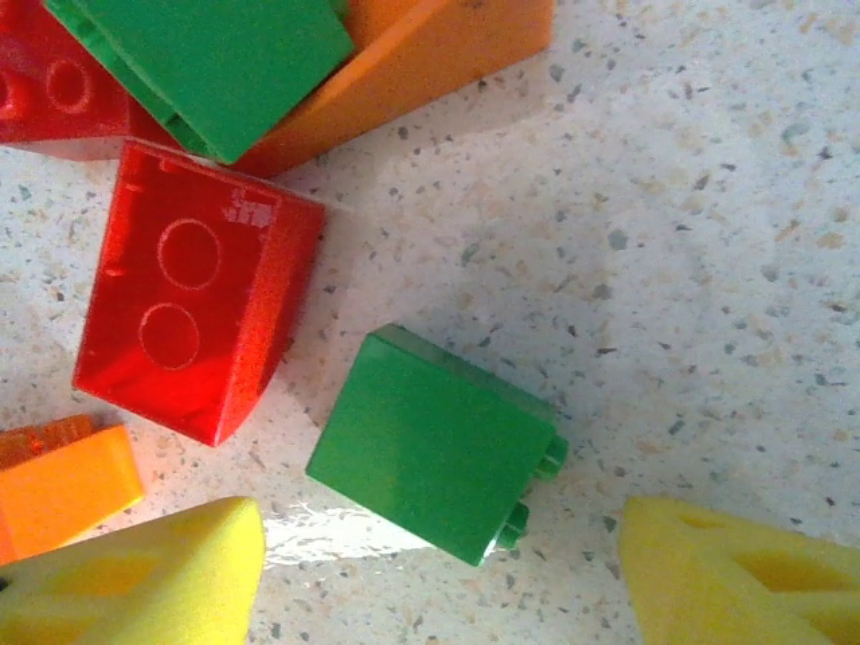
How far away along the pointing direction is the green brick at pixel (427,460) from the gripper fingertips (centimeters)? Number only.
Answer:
0.9
